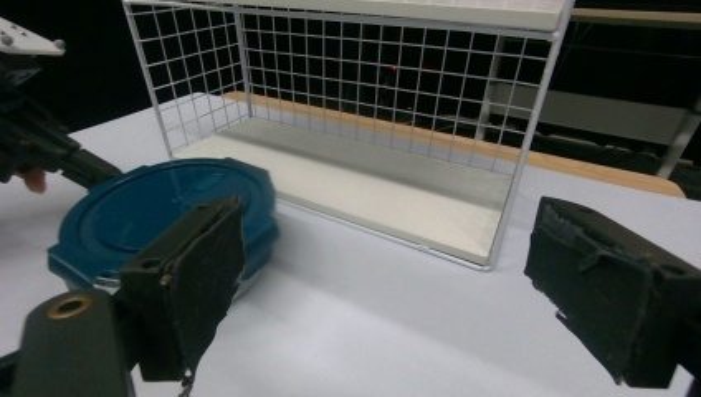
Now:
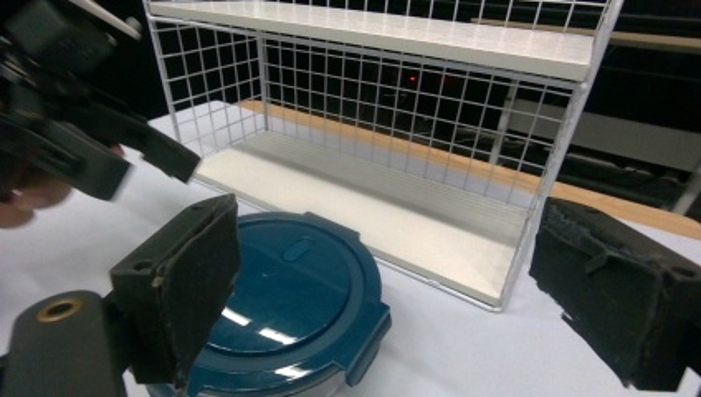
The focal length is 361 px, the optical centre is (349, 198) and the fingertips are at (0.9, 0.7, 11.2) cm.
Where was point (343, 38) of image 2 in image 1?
[321, 6]
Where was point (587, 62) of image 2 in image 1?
[558, 11]
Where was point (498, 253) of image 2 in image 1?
[485, 217]
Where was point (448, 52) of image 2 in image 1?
[427, 11]
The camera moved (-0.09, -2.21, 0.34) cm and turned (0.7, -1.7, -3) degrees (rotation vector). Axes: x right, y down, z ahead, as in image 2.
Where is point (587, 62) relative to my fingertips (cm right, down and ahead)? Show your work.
In image 1: (558, 11)
Lens distortion: small
Corrected for the turn = (558, 11) rotated by (-0.7, 1.7, 3) degrees = (581, 25)
Parallax in y = 25 - 62 = -37 px
Pixels from centre = 25 - 198 = -173 px
Depth = (focal length × move down - pixels from centre × move ahead) / parallax = (361 × (-2.21) - (-173) × 0.34) / (-37) = (-797.81 - (-58.82)) / (-37) = -738.99 / (-37) = 20.0 cm
Right of the camera = (x - centre x) × depth / focal length = (587 - 349) × 20.0 / 361 = 13.2 cm
Down from the camera = (y - centre y) × depth / focal length = (62 - 198) × 20.0 / 361 = -7.5 cm
From the fingertips = (right, down, depth) - fingertips = (13.2, -7.5, 20.0) - (0.9, 0.7, 11.2) = (12.3, -8.2, 8.8) cm
Would closing now pinch that exact spot? no
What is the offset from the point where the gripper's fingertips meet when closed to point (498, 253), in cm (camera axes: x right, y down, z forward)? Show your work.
In image 1: (485, 217)
Lens distortion: small
Corrected for the turn = (485, 217) rotated by (-0.7, 1.7, 3) degrees = (496, 229)
Parallax in y = 229 - 253 = -24 px
Pixels from centre = 229 - 198 = 31 px
Depth = (focal length × move down - pixels from centre × move ahead) / parallax = (361 × (-2.21) - 31 × 0.34) / (-24) = (-797.81 - 10.54) / (-24) = -808.35 / (-24) = 33.7 cm
Right of the camera = (x - centre x) × depth / focal length = (498 - 349) × 33.7 / 361 = 13.9 cm
Down from the camera = (y - centre y) × depth / focal length = (253 - 198) × 33.7 / 361 = 5.1 cm
From the fingertips = (right, down, depth) - fingertips = (13.9, 5.1, 33.7) - (0.9, 0.7, 11.2) = (13.0, 4.4, 22.5) cm
Would closing now pinch that exact spot? no
